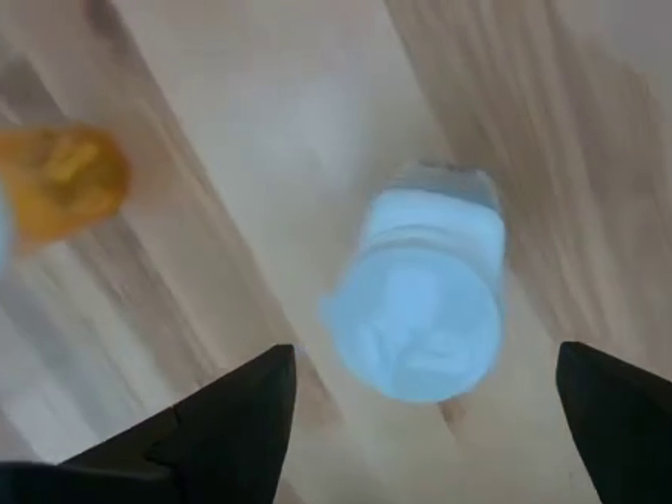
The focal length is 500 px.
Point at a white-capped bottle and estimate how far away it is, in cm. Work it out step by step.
Position in the image: (413, 299)
Edge pixels: (338, 282), (504, 285)
Size in the image = √((504 − 338)² + (285 − 282)²) = 166 px
Physical size ≈ 3.5 cm
Distance from the camera = focal length × physical size / size in the image = 500 × 3.5 / 166 = 10.5 cm
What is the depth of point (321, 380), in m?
0.218
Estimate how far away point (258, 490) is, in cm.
8.4
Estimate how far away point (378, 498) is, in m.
0.238
